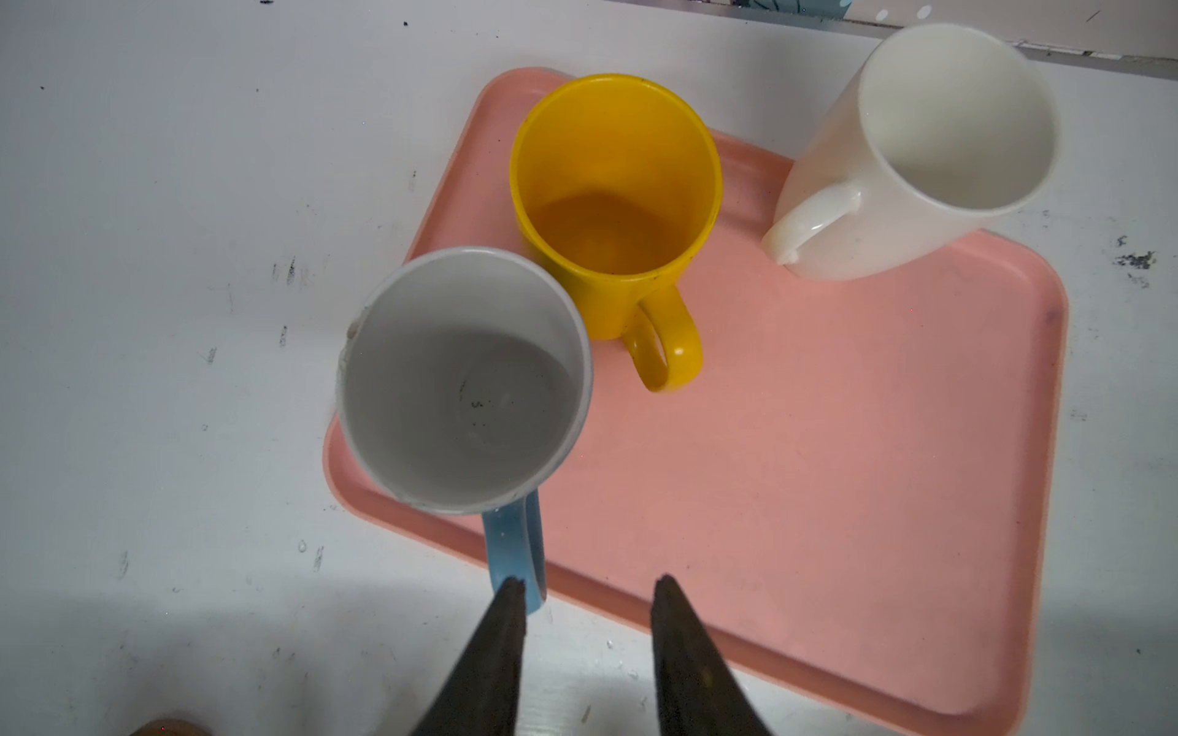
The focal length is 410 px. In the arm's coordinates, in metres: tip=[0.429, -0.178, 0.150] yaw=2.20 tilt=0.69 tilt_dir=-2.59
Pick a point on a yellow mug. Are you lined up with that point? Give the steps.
Yellow mug: at (615, 159)
Spot straight below the gripper: (567, 517)
Error right in the picture ≈ 0.021 m
Error up in the picture ≈ 0.158 m
Picture right, in the arm's axes = (cos(yaw), sin(yaw)) = (cos(2.20), sin(2.20)) = (-0.589, 0.808)
Picture up, in the arm's axes = (-sin(yaw), cos(yaw)) = (-0.808, -0.589)
Move = error right * picture right + error up * picture up = 0.021 * (-0.589, 0.808) + 0.158 * (-0.808, -0.589) = (-0.140, -0.076) m
New position = tip + move = (0.429, -0.178) + (-0.140, -0.076) = (0.289, -0.254) m
Length of the move = sqrt((-0.140)^2 + (-0.076)^2) = 0.159 m
Lined up (within 0.02 m)? 0.159 >= 0.02, so no
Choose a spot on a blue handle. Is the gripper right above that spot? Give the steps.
Blue handle: at (513, 532)
Spot straight below the gripper: (567, 517)
Error right in the picture ≈ -0.020 m
Error up in the picture ≈ 0.006 m, after correcting for the viewing angle (in raw pixels, the point is below the landing spot)
Picture right, in the arm's axes = (cos(yaw), sin(yaw)) = (cos(2.20), sin(2.20)) = (-0.589, 0.808)
Picture up, in the arm's axes = (-sin(yaw), cos(yaw)) = (-0.808, -0.589)
Move = error right * picture right + error up * picture up = -0.020 * (-0.589, 0.808) + 0.006 * (-0.808, -0.589) = (0.007, -0.020) m
New position = tip + move = (0.429, -0.178) + (0.007, -0.020) = (0.436, -0.198) m
Length of the move = sqrt(0.007^2 + (-0.020)^2) = 0.021 m
Lined up (within 0.02 m)? 0.021 >= 0.02, so no
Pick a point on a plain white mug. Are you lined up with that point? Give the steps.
Plain white mug: at (881, 167)
Spot straight below the gripper: (567, 517)
Error right in the picture ≈ 0.117 m
Error up in the picture ≈ 0.130 m
Picture right, in the arm's axes = (cos(yaw), sin(yaw)) = (cos(2.20), sin(2.20)) = (-0.589, 0.808)
Picture up, in the arm's axes = (-sin(yaw), cos(yaw)) = (-0.808, -0.589)
Move = error right * picture right + error up * picture up = 0.117 * (-0.589, 0.808) + 0.130 * (-0.808, -0.589) = (-0.174, 0.018) m
New position = tip + move = (0.429, -0.178) + (-0.174, 0.018) = (0.255, -0.160) m
Length of the move = sqrt((-0.174)^2 + 0.018^2) = 0.175 m
Lined up (within 0.02 m)? 0.175 >= 0.02, so no
